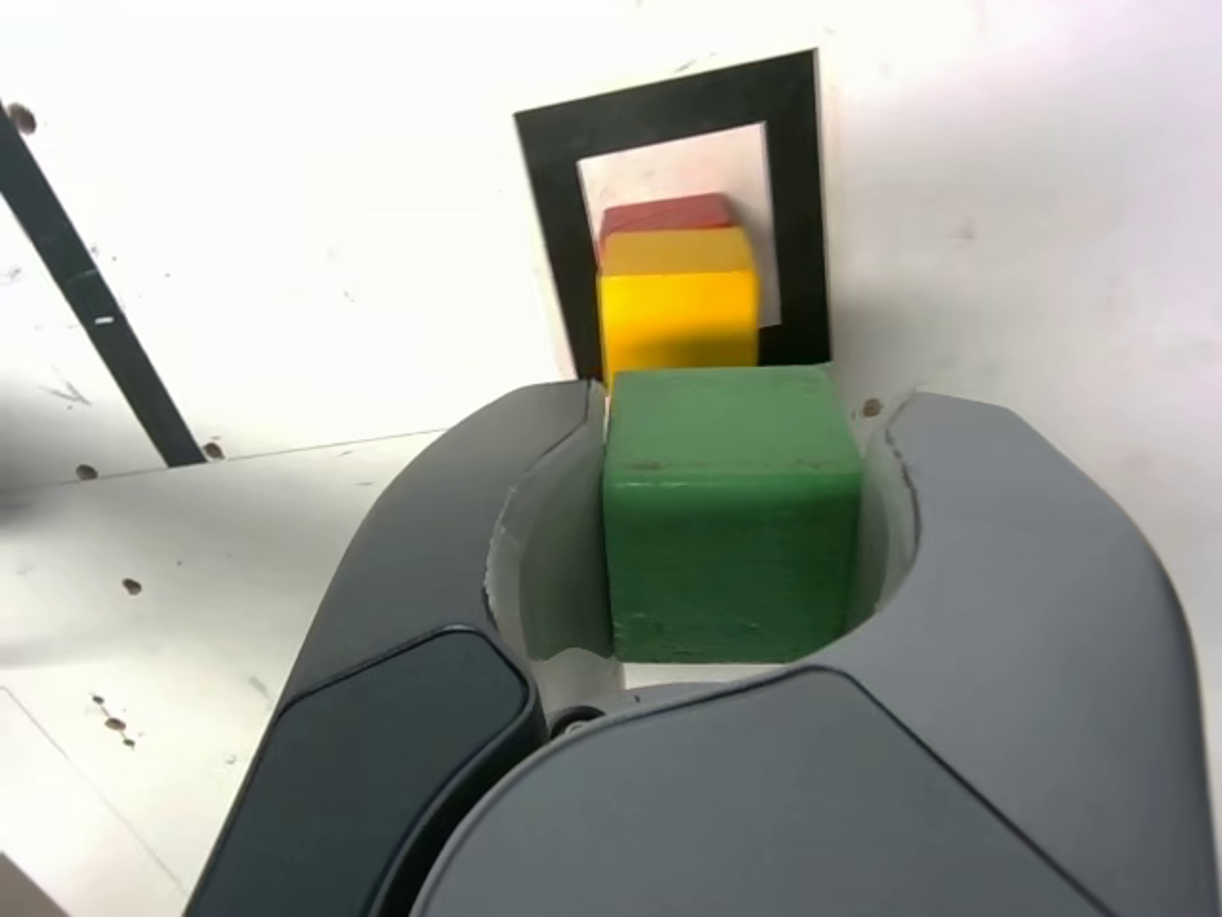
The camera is 264 millimeters above the table.
